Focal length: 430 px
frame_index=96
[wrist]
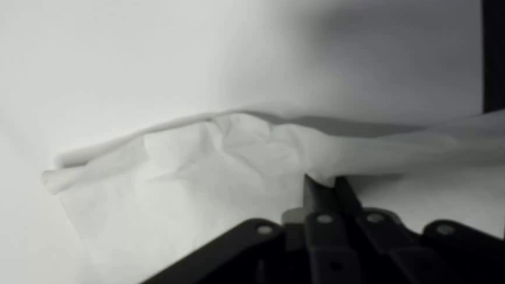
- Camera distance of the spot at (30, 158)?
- Looks like 7.1 inches.
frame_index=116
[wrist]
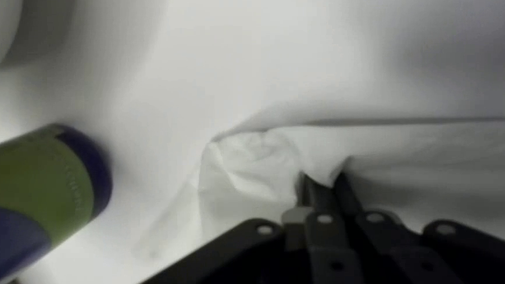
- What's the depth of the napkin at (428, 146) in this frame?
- About 6.1 inches.
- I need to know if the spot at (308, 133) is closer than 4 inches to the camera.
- No.
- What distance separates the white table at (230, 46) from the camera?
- It's 6.6 inches away.
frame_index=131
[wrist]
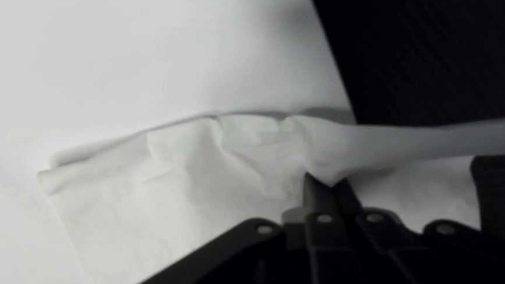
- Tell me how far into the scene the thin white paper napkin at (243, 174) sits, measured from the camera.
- I'd estimate 6.8 inches.
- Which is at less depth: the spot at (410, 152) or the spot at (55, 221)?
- The spot at (410, 152) is the nearer one.
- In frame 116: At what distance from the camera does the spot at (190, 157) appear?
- I'd estimate 7.4 inches.
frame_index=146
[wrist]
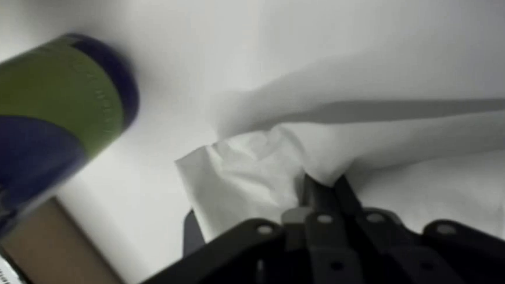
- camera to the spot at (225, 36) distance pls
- About 6.7 inches.
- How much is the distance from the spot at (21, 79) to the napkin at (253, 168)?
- Estimated: 3.6 inches.
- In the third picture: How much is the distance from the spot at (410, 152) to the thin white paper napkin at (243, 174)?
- My estimate is 2.5 inches.
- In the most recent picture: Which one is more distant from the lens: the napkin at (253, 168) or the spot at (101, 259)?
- It would be the spot at (101, 259).
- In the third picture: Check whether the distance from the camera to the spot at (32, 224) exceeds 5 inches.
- Yes.
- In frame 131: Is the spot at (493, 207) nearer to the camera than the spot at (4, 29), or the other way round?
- Looks like the spot at (4, 29).
